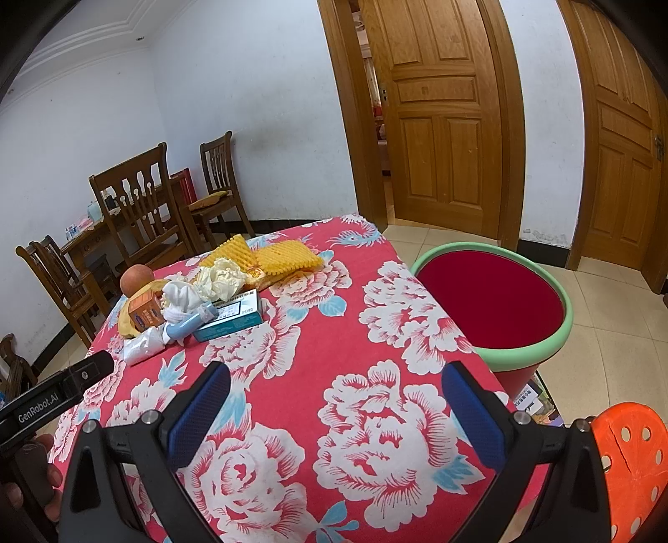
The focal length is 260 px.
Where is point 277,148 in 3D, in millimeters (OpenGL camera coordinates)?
(-396, 971, -1529)

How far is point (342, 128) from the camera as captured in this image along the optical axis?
1258 mm

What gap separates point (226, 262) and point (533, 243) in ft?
4.863

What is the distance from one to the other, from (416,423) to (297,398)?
100mm

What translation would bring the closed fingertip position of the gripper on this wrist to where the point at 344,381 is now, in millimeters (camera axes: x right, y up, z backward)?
(7, -41, -81)

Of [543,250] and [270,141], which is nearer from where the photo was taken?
[543,250]

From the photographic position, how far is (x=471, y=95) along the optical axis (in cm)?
96.5

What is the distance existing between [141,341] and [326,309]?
0.808 ft

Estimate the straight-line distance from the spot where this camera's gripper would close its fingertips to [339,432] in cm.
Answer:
8.2

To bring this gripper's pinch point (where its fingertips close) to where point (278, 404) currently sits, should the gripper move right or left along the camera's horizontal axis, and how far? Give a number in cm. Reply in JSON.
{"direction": "left", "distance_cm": 4.9}

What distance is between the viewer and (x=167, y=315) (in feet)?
0.902

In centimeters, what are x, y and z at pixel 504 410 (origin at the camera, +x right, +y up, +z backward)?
(5.8, -4.1, -6.6)

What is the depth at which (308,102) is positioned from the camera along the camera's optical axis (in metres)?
1.230

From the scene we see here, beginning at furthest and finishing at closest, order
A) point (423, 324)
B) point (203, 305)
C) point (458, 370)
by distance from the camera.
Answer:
point (203, 305) > point (423, 324) > point (458, 370)

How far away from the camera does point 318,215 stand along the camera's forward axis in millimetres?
1741

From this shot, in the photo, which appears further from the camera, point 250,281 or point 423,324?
point 250,281

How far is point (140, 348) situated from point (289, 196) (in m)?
1.673

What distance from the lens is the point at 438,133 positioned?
49.70 inches

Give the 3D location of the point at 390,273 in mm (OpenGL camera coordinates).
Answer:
(72, 22, -327)

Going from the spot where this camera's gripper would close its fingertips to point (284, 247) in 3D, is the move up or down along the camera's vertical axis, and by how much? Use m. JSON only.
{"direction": "up", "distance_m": 0.099}

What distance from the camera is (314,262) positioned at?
1.157 ft

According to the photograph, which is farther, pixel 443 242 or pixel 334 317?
pixel 443 242

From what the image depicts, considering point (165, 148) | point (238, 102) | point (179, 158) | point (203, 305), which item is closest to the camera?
point (203, 305)

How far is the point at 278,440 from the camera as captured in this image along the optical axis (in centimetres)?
17.2

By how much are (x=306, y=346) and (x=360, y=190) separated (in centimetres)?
138.7

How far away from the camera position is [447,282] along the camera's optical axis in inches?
16.11

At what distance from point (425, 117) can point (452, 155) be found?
0.294 m
